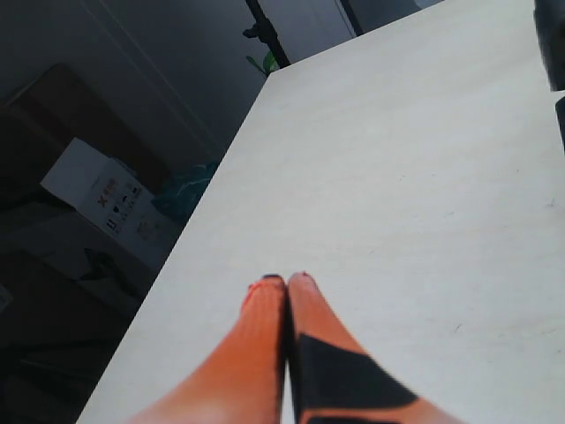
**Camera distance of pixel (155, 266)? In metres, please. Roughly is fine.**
1.57 metres

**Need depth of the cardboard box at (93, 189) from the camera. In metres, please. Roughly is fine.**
1.44 metres

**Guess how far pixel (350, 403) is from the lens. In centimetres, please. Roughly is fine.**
6 centimetres

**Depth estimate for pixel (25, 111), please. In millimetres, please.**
1455 millimetres

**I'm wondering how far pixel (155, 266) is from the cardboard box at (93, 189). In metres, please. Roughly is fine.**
0.35 metres

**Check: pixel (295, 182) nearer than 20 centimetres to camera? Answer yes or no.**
no

